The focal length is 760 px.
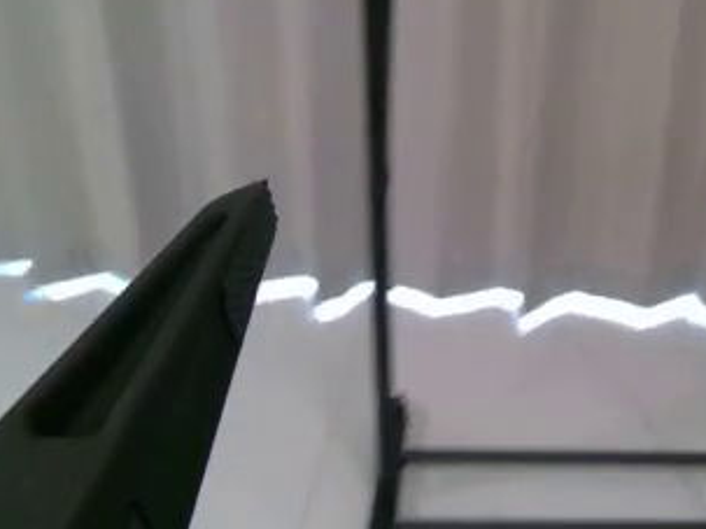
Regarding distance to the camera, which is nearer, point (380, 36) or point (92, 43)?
point (380, 36)

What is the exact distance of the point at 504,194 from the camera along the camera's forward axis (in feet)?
4.72

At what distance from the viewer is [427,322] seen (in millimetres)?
1495

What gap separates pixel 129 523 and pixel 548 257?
4.576ft

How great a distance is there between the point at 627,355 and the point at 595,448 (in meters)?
0.27

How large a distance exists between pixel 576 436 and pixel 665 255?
451 mm

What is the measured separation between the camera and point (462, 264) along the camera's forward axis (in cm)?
150.9

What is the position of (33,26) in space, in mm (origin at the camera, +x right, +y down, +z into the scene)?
(-541, -415, 1422)

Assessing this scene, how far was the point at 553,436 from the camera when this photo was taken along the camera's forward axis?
121.0cm

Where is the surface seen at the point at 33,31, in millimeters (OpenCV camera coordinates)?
(-542, -408, 1427)

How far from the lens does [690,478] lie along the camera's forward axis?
110.3cm

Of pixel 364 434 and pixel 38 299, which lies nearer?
pixel 364 434

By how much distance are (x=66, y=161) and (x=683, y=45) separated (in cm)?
116.2

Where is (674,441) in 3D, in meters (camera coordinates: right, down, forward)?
(0.525, 0.294, 1.184)

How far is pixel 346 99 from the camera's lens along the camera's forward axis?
4.598ft

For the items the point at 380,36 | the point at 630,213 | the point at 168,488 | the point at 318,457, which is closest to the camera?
the point at 168,488

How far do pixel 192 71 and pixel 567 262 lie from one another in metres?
0.79

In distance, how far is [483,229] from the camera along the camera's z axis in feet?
4.85

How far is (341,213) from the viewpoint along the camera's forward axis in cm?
149.9

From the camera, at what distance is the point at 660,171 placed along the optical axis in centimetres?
135.5

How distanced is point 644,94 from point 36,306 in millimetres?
1204

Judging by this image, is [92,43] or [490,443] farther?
[92,43]

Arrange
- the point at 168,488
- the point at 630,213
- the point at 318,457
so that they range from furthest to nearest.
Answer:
the point at 630,213, the point at 318,457, the point at 168,488
